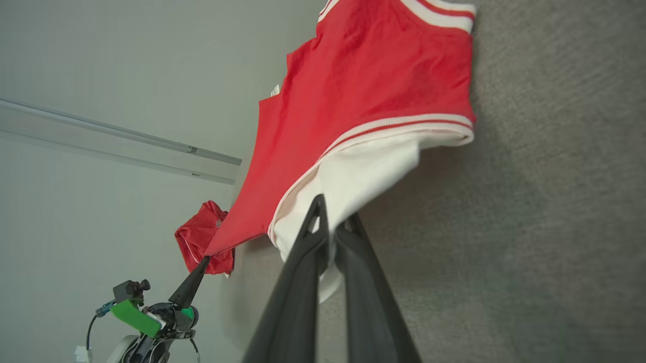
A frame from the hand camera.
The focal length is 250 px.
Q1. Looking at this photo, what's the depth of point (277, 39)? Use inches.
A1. 25.1 inches

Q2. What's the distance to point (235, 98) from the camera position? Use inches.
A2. 31.6 inches

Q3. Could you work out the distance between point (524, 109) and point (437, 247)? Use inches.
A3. 3.2 inches

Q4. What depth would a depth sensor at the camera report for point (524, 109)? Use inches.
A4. 4.4 inches

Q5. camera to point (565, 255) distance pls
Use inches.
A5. 3.7 inches

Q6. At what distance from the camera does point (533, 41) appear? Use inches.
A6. 4.4 inches

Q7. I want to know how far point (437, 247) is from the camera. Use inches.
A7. 5.5 inches

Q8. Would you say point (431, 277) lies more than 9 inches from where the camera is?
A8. Nope

